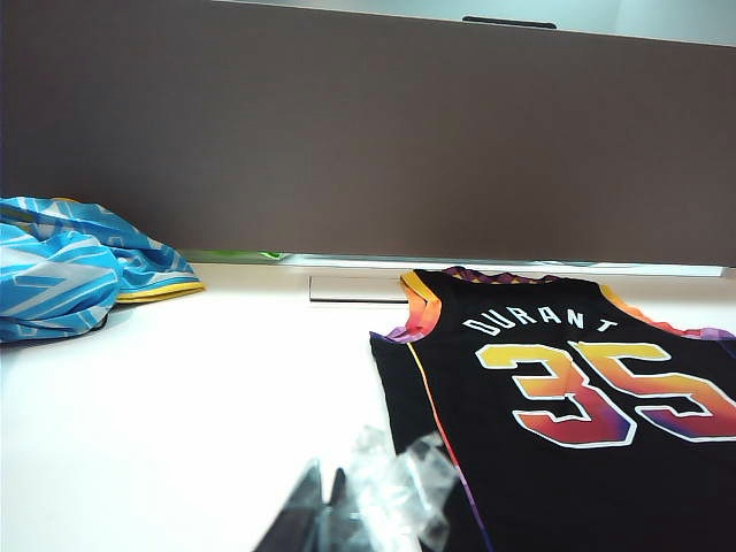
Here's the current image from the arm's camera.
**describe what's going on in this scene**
a black basketball jersey with durant and the number 35 on it is laid out on a white table, with a crumpled blue and white cloth with yellow trim off to the left. a wide dark panel stands behind them, and the blurry tip of a gripper shows at the bottom.

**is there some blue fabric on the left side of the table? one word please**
yes

**The spot at pixel x=389, y=162 vs the light blue cloth at x=69, y=265: is the first one farther from the camera? Format: JSON**
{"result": true}

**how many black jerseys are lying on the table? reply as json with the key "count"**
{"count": 1}

**Find out if the spot at pixel x=577, y=270 is farther than 14 in from the camera
Format: JSON**
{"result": true}

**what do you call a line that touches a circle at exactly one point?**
a tangent

**farther from camera: the spot at pixel x=452, y=395 than the spot at pixel x=637, y=124? Format: JSON**
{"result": false}

